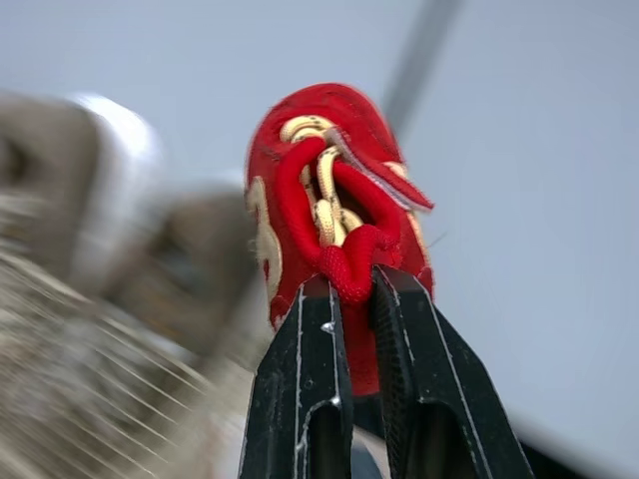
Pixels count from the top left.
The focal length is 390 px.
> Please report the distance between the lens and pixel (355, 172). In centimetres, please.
That's 11.5 cm.
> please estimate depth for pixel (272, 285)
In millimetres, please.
113 mm.
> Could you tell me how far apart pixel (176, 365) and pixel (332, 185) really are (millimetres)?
Straight line: 194 mm.
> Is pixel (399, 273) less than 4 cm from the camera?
No.
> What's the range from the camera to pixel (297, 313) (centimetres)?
Close to 7.4 cm.
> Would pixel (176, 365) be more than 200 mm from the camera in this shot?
Yes.
